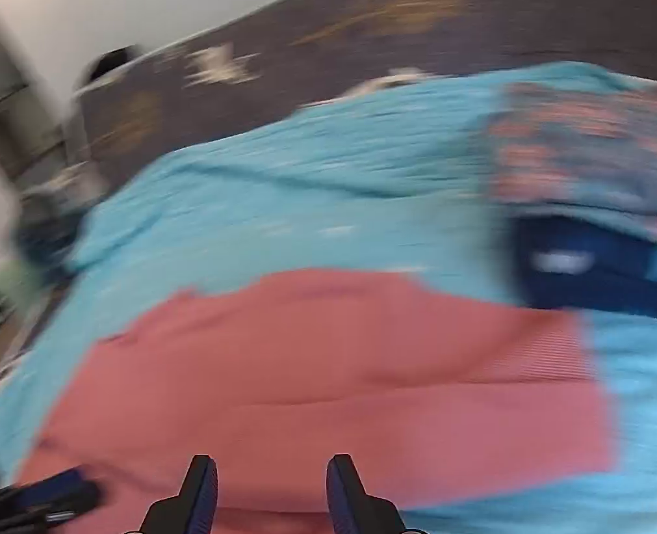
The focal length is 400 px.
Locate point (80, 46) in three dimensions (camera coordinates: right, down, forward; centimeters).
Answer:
(-95.7, -101.2, 127.1)

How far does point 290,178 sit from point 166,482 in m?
0.589

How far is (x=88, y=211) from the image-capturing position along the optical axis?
3.667 feet

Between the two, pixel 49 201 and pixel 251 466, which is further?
pixel 49 201

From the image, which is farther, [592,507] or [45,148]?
[45,148]

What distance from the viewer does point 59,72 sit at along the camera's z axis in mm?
1371

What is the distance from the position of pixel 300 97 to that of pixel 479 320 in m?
0.787

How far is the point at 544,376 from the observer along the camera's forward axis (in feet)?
0.595

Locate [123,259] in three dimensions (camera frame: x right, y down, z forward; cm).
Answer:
(-45.7, -3.4, 82.6)

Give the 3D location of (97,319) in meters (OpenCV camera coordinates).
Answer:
(-0.402, 0.076, 0.618)

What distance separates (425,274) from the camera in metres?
0.294

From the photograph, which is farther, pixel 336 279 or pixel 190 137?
pixel 190 137

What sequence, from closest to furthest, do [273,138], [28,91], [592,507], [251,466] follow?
1. [592,507]
2. [251,466]
3. [273,138]
4. [28,91]

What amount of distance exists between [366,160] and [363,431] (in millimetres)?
532

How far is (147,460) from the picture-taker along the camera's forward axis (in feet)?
0.727

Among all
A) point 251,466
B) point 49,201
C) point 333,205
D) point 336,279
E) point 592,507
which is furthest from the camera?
point 49,201

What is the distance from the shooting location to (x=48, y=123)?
9.758 ft

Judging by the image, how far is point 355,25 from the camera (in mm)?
851

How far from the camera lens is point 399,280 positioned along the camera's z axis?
0.917ft

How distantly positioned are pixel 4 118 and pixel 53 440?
12.873ft

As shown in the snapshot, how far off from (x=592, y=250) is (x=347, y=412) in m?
0.167

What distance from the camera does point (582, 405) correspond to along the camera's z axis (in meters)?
0.160

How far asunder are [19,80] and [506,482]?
4.260 metres
